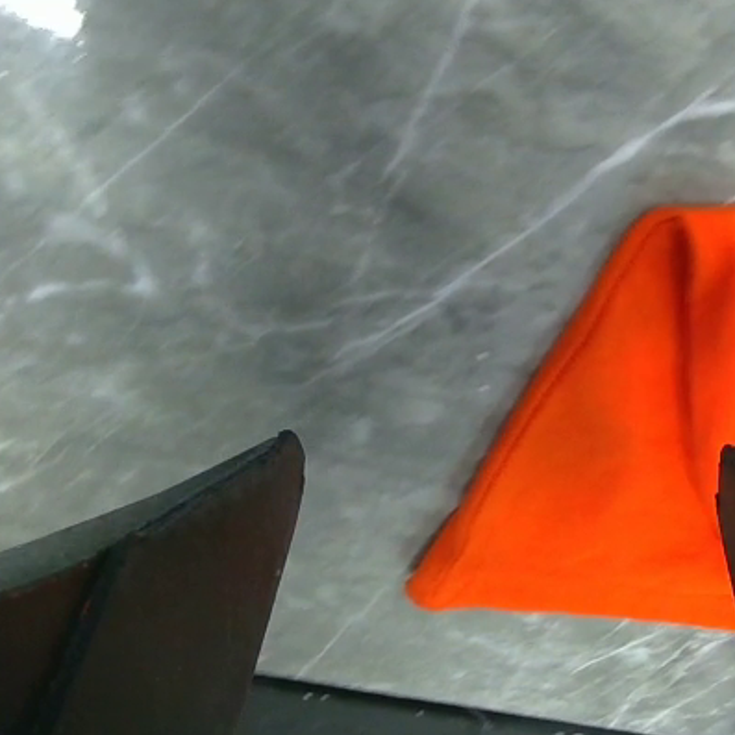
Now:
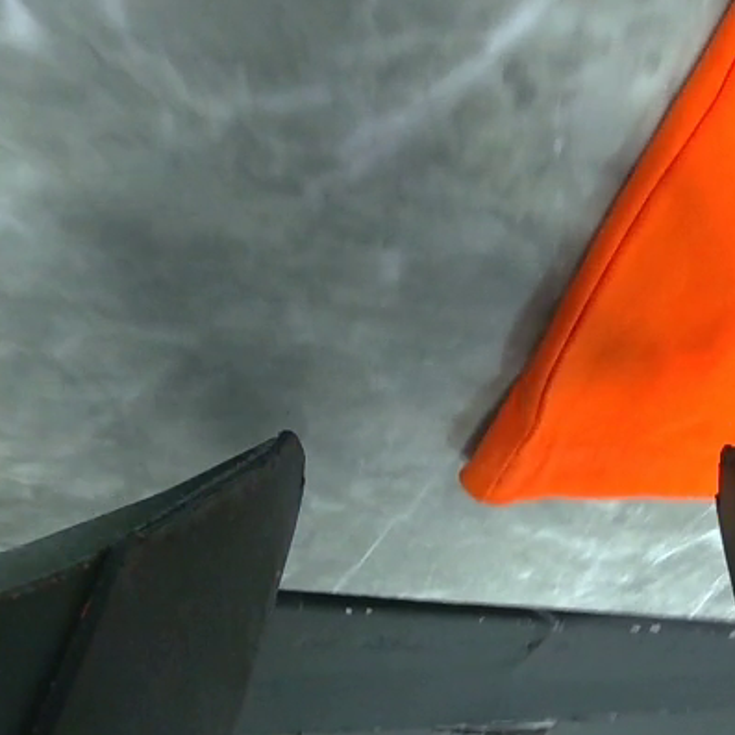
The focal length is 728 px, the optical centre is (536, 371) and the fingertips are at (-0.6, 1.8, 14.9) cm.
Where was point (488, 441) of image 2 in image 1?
[429, 557]
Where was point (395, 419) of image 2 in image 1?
[357, 538]
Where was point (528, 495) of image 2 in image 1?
[462, 604]
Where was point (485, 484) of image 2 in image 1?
[426, 592]
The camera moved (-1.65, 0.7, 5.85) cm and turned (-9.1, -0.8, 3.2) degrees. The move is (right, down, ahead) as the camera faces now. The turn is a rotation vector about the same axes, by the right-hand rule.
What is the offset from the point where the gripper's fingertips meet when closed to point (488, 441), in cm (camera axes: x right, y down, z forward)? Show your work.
Match in image 1: (429, 557)
Lens distortion: small
With the camera's turn undone = (429, 557) rotated by (9.1, 0.8, -3.2) degrees = (449, 443)
Shift in x = 449 - 488 = -39 px
Pixels from centre = 449 - 536 = -87 px
Depth = (focal length * move right - pixels from centre * move ahead) / shift = (728 * (-1.65) - (-87) * 5.85) / (-39) = (-1201.2 - (-508.95)) / (-39) = -692.25 / (-39) = 17.8 cm
Right of the camera = (x - centre x) * depth / focal length = (488 - 536) * 17.8 / 728 = -1.2 cm
Down from the camera = (y - centre y) * depth / focal length = (441 - 371) * 17.8 / 728 = 1.7 cm
Offset = (right, down, depth) - fingertips = (-1.2, 1.7, 17.8) - (-0.6, 1.8, 14.9) = (-0.6, -0.1, 2.9) cm
Between the fingers? no
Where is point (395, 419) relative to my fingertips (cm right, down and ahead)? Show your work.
Match in image 1: (357, 538)
Lens distortion: small
With the camera's turn undone = (357, 538) rotated by (9.1, 0.8, -3.2) degrees = (378, 428)
Shift in x = 378 - 395 = -17 px
Pixels from centre = 378 - 536 = -158 px
Depth = (focal length * move right - pixels from centre * move ahead) / shift = (728 * (-1.65) - (-158) * 5.85) / (-17) = (-1201.2 - (-924.3)) / (-17) = -276.9 / (-17) = 16.3 cm
Right of the camera = (x - centre x) * depth / focal length = (395 - 536) * 16.3 / 728 = -3.2 cm
Down from the camera = (y - centre y) * depth / focal length = (419 - 371) * 16.3 / 728 = 1.1 cm
Offset = (right, down, depth) - fingertips = (-3.2, 1.1, 16.3) - (-0.6, 1.8, 14.9) = (-2.6, -0.7, 1.4) cm
Between the fingers? maybe
